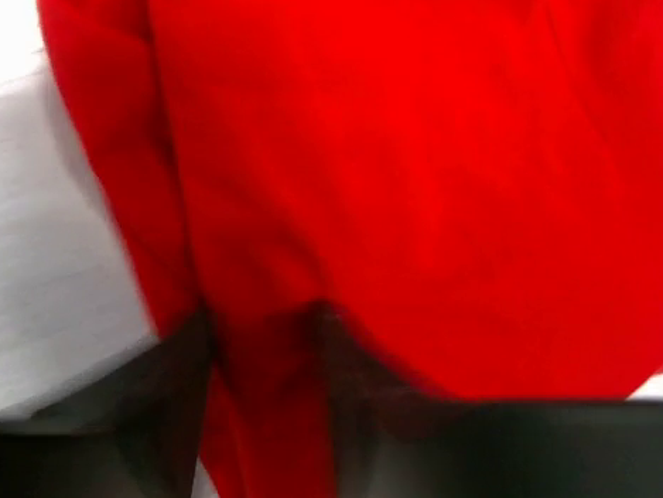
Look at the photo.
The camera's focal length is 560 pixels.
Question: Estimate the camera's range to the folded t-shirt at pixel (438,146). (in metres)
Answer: about 0.164m

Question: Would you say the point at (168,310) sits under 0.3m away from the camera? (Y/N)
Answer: Y

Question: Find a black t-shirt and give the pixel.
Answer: not visible

